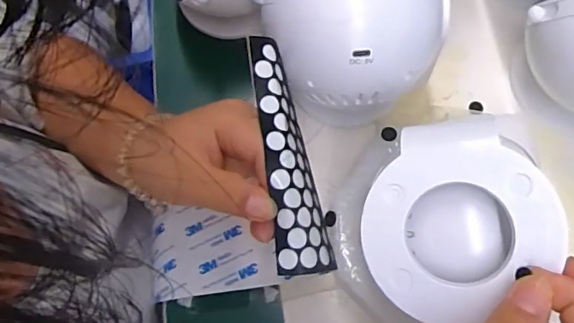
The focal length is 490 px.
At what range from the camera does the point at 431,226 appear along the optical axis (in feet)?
0.796

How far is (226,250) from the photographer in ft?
1.031

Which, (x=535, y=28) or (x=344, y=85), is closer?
(x=344, y=85)

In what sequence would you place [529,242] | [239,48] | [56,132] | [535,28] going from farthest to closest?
[239,48]
[56,132]
[535,28]
[529,242]

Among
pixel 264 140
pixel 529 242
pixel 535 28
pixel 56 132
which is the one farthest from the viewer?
pixel 56 132

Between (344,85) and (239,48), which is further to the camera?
(239,48)

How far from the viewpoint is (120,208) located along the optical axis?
1.149 feet

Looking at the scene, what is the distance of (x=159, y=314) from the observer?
13.73 inches

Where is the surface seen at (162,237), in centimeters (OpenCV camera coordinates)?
(-8.6, 5.2, 33.5)

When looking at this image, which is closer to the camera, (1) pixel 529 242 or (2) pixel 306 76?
(1) pixel 529 242

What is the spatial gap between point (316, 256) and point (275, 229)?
0.95 inches

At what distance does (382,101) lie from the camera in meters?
0.292

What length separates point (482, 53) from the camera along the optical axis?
0.384 meters

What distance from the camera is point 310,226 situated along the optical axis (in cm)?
24.0

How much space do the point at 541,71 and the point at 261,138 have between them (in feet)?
0.654

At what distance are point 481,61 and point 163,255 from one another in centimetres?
28.1

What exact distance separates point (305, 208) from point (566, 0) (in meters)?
0.193

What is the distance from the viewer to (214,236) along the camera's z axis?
0.320 metres

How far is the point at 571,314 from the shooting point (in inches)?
7.43

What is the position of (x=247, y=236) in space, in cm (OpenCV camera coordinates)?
(-2.5, 4.8, 31.4)

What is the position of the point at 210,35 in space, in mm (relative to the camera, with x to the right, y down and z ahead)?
(-59, -98, 380)

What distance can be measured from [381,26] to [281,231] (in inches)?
4.69

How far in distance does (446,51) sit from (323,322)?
0.766 feet
